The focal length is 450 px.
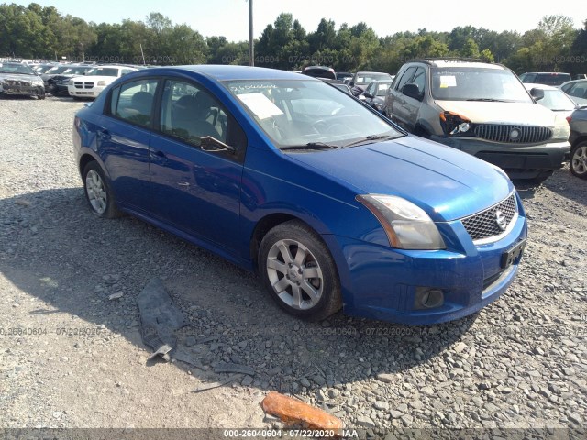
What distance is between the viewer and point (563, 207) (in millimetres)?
6098

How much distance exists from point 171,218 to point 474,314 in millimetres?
2626

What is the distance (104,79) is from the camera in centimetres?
1969

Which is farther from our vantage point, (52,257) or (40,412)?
(52,257)

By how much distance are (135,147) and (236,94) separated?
1210 millimetres

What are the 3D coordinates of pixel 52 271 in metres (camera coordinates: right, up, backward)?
(-2.09, -0.45, -3.89)

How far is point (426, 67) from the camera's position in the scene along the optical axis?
755 cm

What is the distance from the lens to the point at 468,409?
2.50 metres

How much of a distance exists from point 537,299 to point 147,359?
9.87 ft

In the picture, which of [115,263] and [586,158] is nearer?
[115,263]

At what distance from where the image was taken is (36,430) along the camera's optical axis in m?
2.28

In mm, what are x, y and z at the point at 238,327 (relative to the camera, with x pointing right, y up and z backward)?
(-392, -761, -3170)

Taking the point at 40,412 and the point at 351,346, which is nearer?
the point at 40,412

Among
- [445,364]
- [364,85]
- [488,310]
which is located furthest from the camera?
[364,85]

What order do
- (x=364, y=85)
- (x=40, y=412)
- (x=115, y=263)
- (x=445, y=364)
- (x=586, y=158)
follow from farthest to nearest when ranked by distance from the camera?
(x=364, y=85) > (x=586, y=158) > (x=115, y=263) > (x=445, y=364) > (x=40, y=412)

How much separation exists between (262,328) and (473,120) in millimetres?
4667

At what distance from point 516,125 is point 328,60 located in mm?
59015

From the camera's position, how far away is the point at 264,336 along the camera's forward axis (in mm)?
3072

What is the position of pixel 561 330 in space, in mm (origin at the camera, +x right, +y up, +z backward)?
(1928, -794, -3227)

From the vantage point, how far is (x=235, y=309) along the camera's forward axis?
338 cm

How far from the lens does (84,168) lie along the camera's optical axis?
509 centimetres

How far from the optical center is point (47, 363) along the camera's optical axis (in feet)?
9.12

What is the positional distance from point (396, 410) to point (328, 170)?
1506 millimetres
